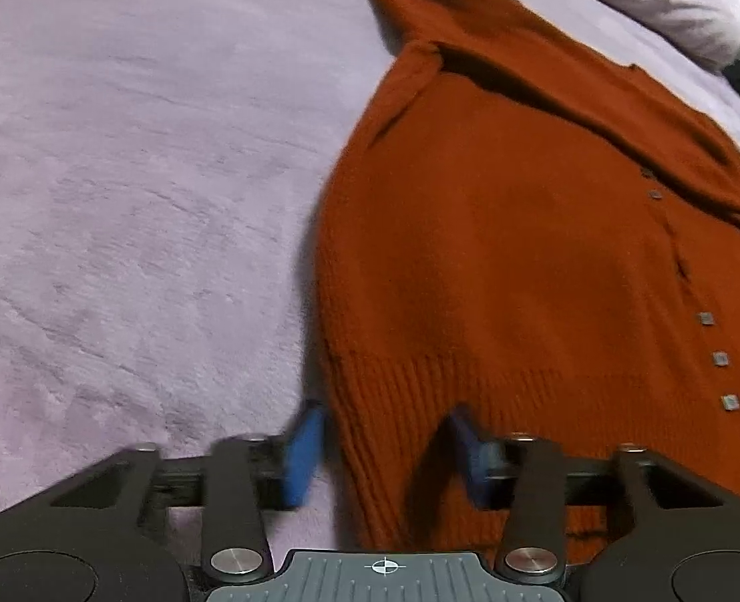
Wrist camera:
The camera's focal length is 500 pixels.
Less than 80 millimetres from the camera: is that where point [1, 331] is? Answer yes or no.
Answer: no
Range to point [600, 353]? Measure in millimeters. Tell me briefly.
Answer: From the viewpoint of this photo, point [600, 353] is 205 millimetres away.
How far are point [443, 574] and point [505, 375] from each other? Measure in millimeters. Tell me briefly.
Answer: Between point [443, 574] and point [505, 375], the distance is 116 millimetres.
